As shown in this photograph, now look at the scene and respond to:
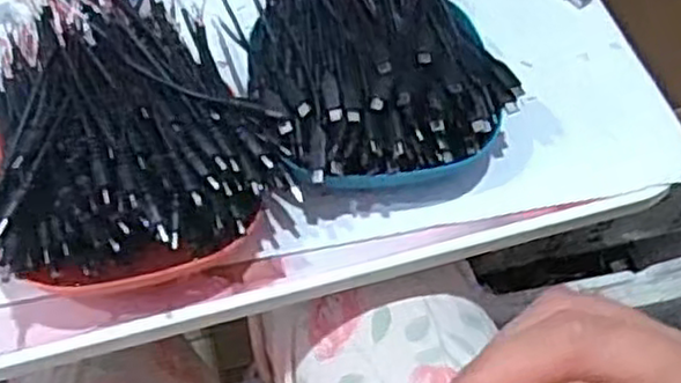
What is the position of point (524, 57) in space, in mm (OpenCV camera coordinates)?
(117, -85, 528)

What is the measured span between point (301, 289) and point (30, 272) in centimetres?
13.2

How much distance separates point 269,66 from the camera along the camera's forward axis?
1.478ft

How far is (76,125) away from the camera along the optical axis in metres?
0.40

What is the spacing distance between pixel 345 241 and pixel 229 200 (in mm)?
76

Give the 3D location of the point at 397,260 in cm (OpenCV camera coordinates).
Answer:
(3.1, 3.8, 44.3)

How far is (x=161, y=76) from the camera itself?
42.8 cm

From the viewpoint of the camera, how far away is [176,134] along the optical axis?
39.8 centimetres

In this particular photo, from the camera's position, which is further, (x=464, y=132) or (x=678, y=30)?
(x=678, y=30)

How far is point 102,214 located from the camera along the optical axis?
0.37m

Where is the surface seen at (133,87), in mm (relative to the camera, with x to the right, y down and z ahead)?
(-103, -52, 414)

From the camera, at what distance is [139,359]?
55.2cm

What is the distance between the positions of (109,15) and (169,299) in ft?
0.51

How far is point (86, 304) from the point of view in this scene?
16.14 inches

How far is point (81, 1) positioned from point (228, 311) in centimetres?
18.5

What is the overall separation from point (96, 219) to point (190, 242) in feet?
0.15

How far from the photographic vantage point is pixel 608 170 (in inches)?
18.77

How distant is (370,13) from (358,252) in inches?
5.37

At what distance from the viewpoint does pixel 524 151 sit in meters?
0.48
